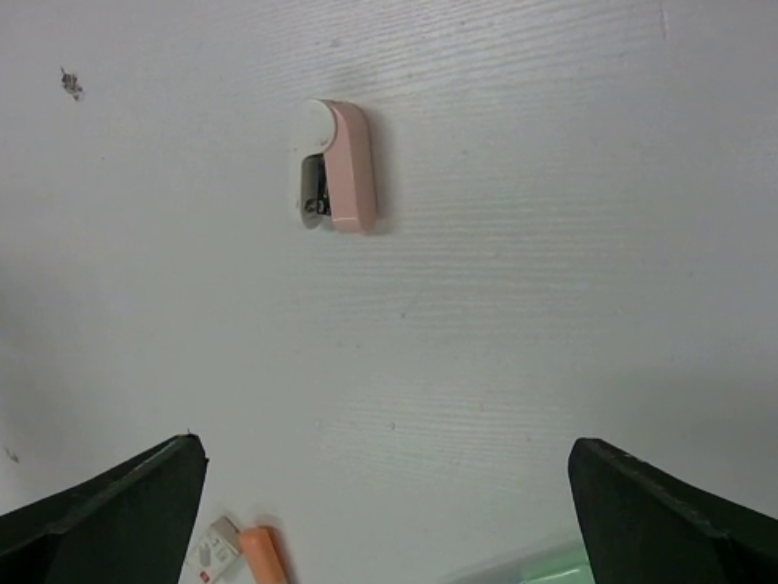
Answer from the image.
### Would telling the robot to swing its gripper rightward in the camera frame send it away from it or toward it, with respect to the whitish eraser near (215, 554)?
away from it

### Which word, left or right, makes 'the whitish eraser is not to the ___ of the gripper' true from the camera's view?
right

